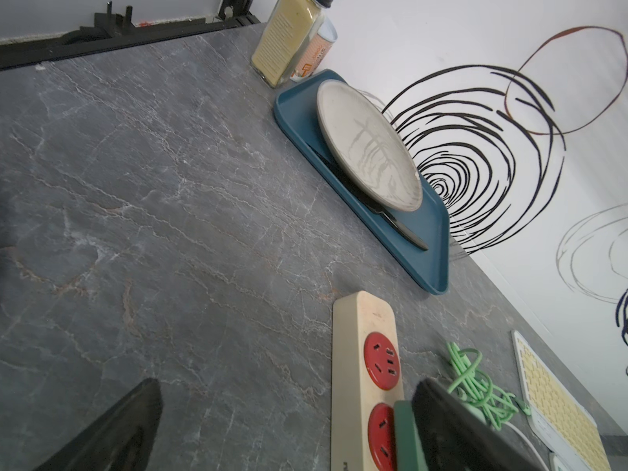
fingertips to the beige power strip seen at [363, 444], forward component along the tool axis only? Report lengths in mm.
26 mm.

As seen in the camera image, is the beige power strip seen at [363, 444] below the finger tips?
Yes.

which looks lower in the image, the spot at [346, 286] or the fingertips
The fingertips.

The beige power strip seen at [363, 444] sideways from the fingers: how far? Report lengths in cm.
Right by 4.4 cm.

